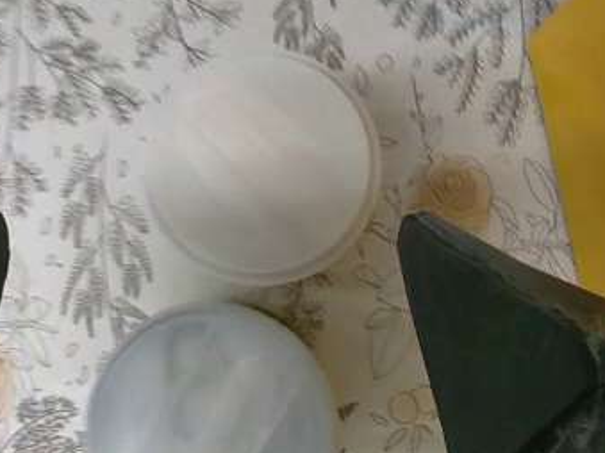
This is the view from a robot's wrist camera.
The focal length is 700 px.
Do you know how wide the white lid at (x=263, y=168) is? Answer in m. Reply in plain English. Looks like 0.064 m.
How far into the scene is the white lid at (x=263, y=168), counting from the camera? Answer in m. Reply in plain English. About 0.189 m from the camera.
